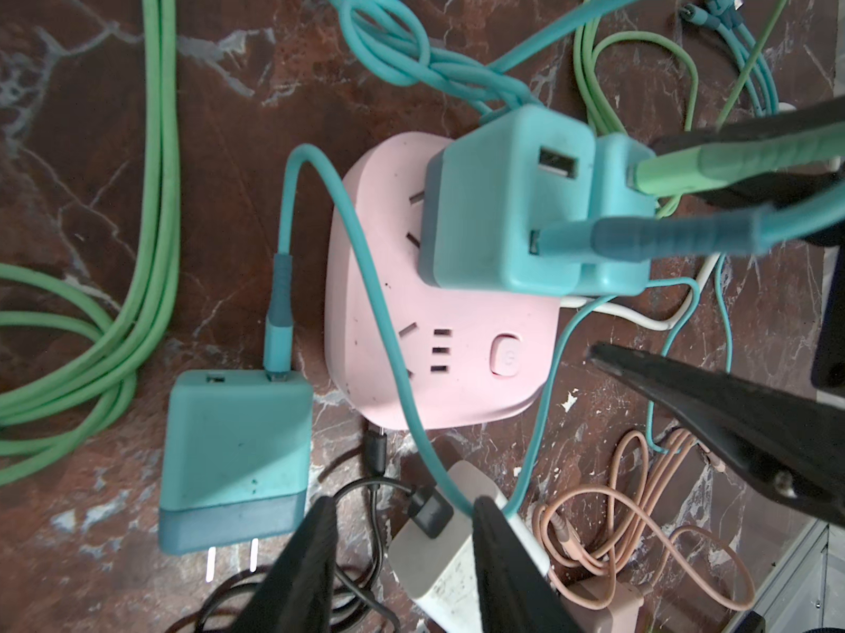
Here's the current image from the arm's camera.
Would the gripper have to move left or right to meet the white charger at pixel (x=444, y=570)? right
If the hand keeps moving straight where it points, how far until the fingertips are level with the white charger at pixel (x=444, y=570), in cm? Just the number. 2.1
